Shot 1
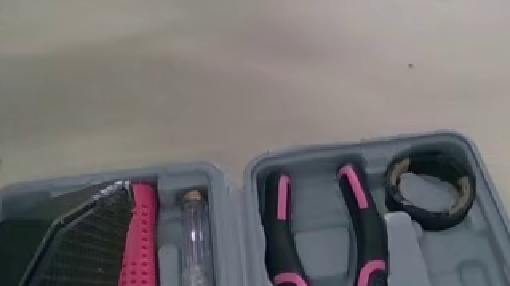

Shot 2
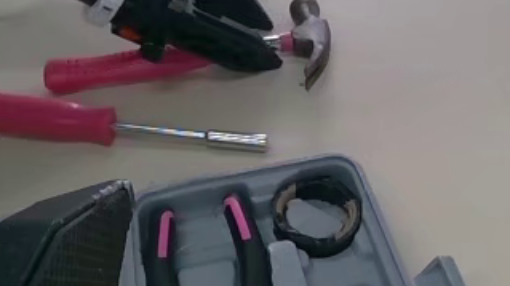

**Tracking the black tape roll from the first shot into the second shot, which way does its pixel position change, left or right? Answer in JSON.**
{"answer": "left"}

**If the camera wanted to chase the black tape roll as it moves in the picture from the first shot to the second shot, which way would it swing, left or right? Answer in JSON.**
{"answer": "left"}

